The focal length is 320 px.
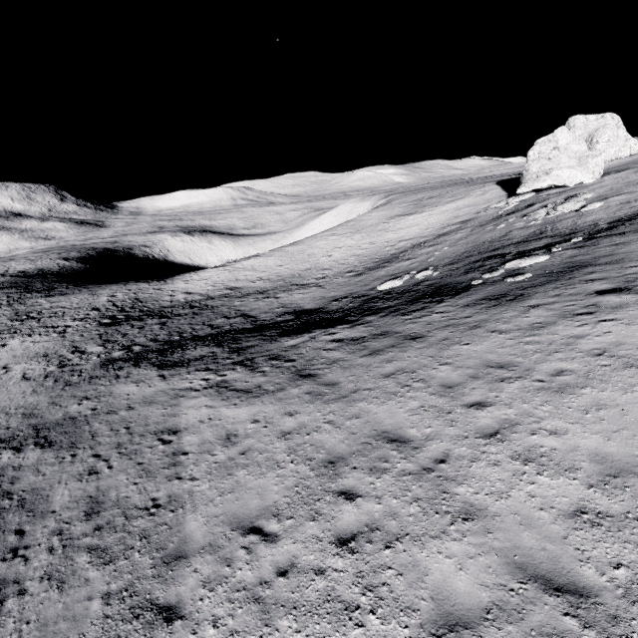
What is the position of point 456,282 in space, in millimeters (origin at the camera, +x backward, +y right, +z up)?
(-18875, 8110, 2153)

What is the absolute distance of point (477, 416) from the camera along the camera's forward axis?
8375 millimetres

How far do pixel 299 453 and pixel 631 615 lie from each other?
271 inches

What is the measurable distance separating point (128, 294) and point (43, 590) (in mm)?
43180

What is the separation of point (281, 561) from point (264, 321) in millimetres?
19884

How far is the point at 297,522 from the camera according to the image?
725 centimetres

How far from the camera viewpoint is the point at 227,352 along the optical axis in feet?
64.7

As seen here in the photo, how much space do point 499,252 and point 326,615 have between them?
22543 mm

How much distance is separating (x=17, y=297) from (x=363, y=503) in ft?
206

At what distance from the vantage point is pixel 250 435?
10781 mm

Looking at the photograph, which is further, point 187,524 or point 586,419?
point 187,524

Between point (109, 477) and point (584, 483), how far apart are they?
13.2m

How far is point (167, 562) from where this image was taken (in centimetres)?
732

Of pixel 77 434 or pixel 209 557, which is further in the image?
pixel 77 434

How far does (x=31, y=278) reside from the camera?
6372 cm

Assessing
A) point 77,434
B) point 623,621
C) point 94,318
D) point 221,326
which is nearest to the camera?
point 623,621

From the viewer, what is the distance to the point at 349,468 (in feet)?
26.9

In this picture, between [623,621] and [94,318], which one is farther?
[94,318]

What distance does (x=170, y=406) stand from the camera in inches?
575

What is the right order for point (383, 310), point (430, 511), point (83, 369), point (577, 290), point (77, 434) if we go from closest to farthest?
point (430, 511) → point (577, 290) → point (77, 434) → point (383, 310) → point (83, 369)

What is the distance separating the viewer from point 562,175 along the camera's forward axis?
103 feet

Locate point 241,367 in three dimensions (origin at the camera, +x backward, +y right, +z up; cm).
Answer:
(-1664, -403, -252)

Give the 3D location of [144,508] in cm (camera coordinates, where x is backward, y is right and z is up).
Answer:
(-904, -496, -538)
